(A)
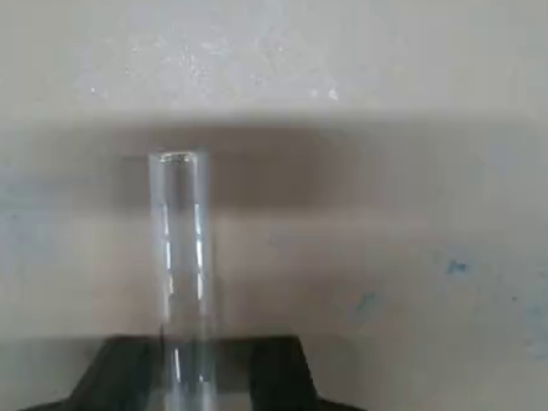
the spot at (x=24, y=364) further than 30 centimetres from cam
no
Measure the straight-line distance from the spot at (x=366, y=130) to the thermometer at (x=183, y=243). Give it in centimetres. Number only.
6.9
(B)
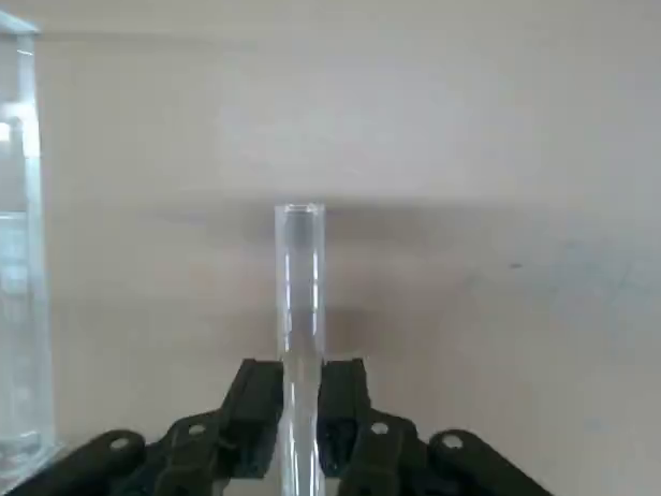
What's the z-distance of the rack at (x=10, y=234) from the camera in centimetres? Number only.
29.5
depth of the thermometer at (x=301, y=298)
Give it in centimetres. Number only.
29.2
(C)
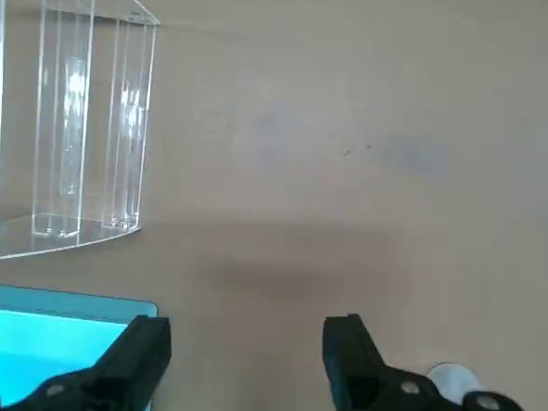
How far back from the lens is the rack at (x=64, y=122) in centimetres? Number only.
54.6
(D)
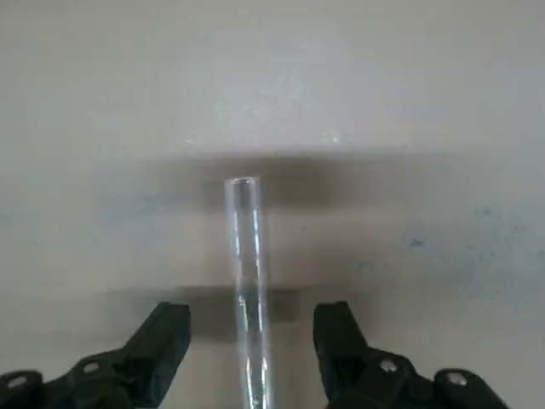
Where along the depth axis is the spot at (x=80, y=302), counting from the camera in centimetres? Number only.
18.7
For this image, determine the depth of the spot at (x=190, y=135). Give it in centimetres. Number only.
17.0
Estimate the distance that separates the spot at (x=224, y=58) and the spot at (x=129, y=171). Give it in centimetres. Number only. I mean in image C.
22.6
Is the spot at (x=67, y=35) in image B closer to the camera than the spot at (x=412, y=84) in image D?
no
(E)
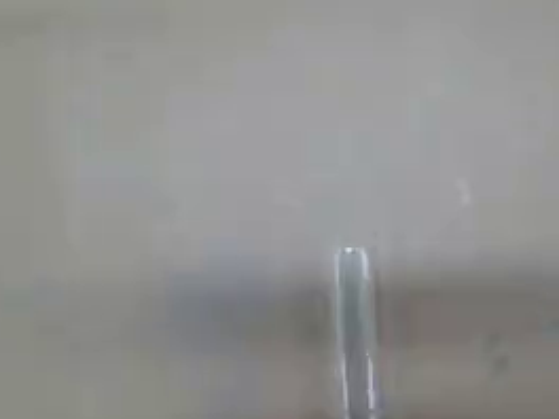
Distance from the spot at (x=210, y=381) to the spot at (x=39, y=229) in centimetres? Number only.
9.7
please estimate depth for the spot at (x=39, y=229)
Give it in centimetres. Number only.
35.6
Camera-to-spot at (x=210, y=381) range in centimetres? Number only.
34.7
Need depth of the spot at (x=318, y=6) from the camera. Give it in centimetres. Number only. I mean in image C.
52.8
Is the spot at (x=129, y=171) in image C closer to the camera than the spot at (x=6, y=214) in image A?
no
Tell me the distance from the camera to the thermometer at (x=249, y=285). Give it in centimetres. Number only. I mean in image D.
18.2
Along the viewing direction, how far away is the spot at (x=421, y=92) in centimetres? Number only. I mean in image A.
15.3
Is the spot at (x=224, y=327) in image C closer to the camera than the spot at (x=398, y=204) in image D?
no
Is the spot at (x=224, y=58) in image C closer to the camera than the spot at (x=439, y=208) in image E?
no
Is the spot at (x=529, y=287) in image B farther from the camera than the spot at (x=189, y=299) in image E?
no
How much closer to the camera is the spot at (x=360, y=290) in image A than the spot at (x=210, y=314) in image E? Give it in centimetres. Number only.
18.5
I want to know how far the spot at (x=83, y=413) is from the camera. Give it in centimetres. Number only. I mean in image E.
35.3
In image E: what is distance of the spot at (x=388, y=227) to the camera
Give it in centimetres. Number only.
34.0
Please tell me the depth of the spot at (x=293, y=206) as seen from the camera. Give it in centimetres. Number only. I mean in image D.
17.5
